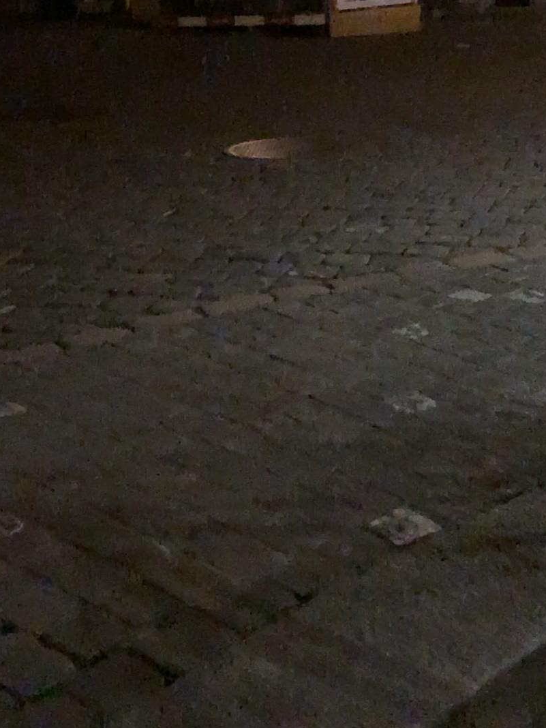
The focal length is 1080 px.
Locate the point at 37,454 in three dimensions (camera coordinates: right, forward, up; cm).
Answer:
(-47, 220, -18)

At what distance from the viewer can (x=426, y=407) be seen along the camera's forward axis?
231cm

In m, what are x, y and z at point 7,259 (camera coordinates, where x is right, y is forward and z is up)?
(-0.93, 3.81, 0.37)

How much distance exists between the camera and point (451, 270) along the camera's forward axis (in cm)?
332

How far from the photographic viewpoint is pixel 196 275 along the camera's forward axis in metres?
3.47

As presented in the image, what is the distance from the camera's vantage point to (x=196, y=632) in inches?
61.5

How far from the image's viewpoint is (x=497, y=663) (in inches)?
58.2

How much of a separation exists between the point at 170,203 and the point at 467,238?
4.58 feet

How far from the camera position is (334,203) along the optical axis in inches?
170

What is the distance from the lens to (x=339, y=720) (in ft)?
4.54

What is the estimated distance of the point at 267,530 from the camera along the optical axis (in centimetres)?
184

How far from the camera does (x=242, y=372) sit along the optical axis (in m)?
2.59

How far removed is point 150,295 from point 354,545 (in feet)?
5.45

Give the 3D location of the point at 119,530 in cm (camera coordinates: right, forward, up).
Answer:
(-26, 186, -28)
